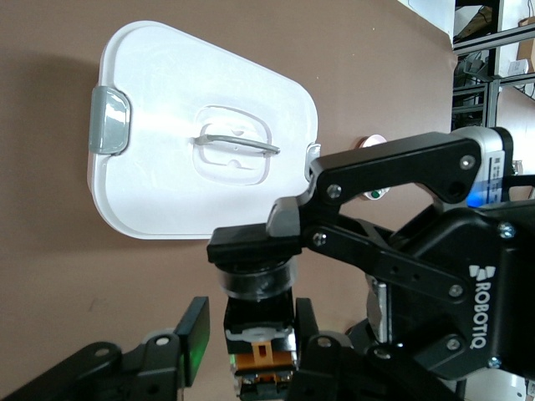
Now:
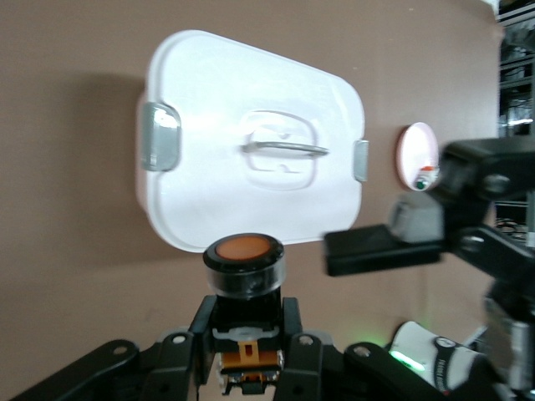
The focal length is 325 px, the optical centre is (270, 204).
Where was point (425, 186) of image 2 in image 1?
[379, 196]
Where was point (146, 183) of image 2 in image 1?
[93, 167]
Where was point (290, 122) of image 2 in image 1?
[244, 120]
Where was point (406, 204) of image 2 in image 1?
moved
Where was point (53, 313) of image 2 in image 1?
out of view
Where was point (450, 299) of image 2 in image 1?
hidden
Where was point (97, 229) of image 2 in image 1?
[41, 213]
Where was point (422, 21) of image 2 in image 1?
[383, 41]
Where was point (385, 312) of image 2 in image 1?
[337, 314]
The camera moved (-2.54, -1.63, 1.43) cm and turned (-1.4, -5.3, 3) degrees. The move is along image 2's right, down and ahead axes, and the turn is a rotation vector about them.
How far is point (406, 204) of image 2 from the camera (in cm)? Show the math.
Match in image 1: it moved, so can't triangulate
Depth ≈ 21.4 cm
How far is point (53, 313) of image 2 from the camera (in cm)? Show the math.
Match in image 1: out of view, so can't triangulate
Depth ≈ 40.0 cm
